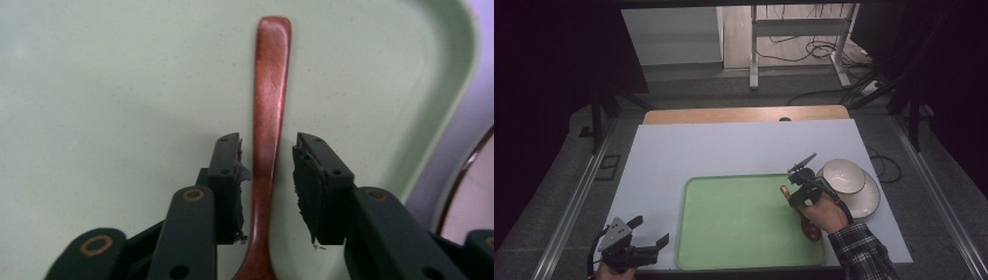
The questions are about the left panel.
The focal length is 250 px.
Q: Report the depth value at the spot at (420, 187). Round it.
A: 12 centimetres
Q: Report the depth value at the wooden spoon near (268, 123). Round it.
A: 12 centimetres
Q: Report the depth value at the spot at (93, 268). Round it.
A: 5 centimetres
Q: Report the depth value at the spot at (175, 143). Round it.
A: 13 centimetres
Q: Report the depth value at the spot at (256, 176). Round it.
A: 12 centimetres
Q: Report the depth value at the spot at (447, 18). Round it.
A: 11 centimetres
